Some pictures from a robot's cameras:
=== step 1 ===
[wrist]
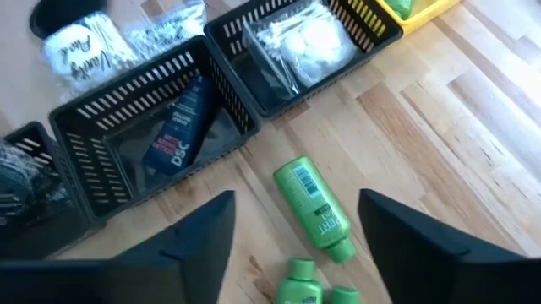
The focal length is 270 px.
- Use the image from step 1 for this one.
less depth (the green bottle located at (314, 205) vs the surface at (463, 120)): The green bottle located at (314, 205)
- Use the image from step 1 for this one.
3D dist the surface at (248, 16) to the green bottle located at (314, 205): 0.19 m
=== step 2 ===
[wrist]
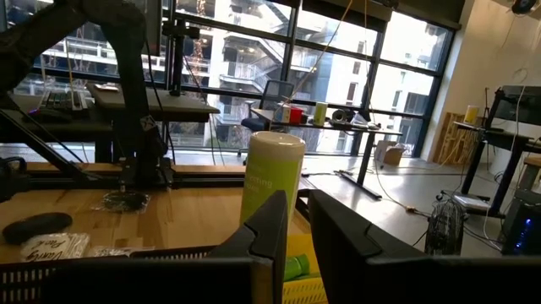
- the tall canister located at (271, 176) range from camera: 0.49 m
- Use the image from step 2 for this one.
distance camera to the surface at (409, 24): 4.24 m
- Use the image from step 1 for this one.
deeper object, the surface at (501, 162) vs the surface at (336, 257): The surface at (501, 162)
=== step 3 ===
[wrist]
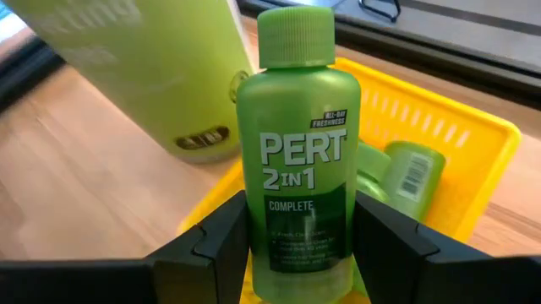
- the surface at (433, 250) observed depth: 0.06 m
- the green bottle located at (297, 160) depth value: 0.08 m
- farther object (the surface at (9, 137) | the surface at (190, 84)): The surface at (9, 137)
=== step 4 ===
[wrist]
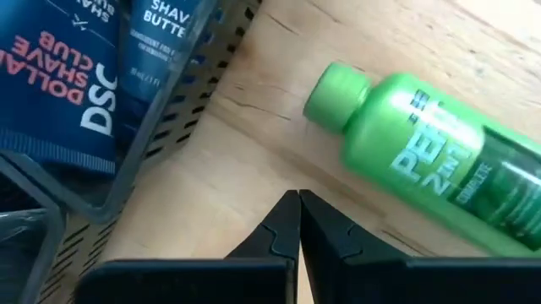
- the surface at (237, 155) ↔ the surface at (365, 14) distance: 0.08 m
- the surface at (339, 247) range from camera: 0.06 m
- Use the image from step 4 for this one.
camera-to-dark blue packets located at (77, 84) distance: 0.09 m
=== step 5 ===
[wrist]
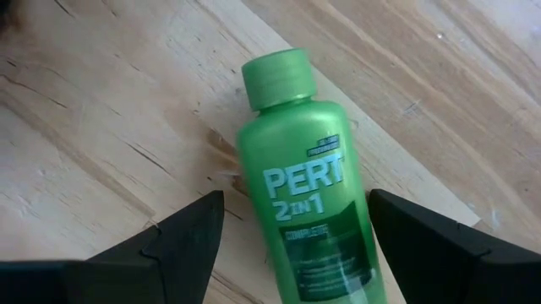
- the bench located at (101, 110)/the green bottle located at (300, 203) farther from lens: The bench
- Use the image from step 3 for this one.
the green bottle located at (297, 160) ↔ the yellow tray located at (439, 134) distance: 0.13 m
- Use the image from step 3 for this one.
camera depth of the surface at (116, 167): 0.25 m
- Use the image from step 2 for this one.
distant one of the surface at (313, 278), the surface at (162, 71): The surface at (162, 71)
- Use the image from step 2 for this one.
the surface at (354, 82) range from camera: 4.22 m
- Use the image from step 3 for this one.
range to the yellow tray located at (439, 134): 0.17 m
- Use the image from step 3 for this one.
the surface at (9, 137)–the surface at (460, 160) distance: 0.44 m
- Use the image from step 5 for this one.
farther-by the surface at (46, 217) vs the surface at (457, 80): 0.02 m
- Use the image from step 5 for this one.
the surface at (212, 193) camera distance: 0.10 m
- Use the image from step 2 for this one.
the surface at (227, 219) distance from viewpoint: 0.62 m
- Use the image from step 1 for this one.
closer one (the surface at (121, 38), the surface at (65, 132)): The surface at (65, 132)
